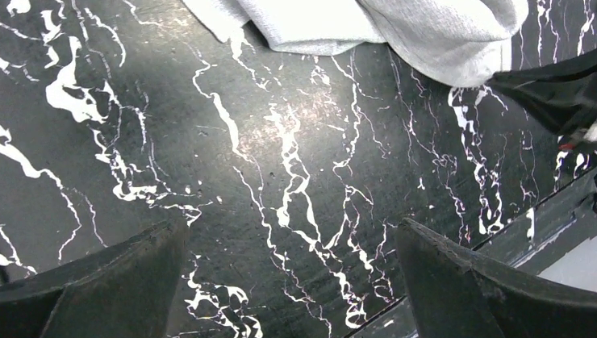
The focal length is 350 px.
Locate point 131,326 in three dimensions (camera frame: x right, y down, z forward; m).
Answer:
(-0.048, 0.045, 0.098)

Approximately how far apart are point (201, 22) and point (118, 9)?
0.055 m

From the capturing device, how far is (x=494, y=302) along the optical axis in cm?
7.6

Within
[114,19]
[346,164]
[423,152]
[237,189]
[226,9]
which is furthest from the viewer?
[423,152]

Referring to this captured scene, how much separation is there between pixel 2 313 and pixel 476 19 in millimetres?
316

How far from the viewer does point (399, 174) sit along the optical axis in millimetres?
368

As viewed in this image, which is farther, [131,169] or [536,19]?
[536,19]

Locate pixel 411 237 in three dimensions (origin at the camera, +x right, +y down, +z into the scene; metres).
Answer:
(0.042, 0.026, 0.130)

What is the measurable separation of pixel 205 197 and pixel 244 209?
3.7 centimetres

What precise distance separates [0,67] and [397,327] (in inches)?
18.48

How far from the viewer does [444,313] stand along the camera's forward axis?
0.330 ft

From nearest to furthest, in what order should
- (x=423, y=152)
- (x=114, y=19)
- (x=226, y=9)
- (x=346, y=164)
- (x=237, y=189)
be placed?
(x=114, y=19) → (x=226, y=9) → (x=237, y=189) → (x=346, y=164) → (x=423, y=152)

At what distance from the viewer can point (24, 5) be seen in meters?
0.219

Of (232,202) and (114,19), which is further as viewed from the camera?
(232,202)

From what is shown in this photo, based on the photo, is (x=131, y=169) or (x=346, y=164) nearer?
(x=131, y=169)

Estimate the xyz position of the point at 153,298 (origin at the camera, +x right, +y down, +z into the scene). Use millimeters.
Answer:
(-48, 43, 113)

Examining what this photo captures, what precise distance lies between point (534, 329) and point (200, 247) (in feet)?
0.923

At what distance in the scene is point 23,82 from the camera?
229 millimetres

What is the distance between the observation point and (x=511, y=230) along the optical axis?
1.527 feet

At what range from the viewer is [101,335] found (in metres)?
0.082

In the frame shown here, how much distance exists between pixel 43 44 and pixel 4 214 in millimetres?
124

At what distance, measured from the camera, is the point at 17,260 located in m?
0.257

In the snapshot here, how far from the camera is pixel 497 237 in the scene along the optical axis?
0.460m
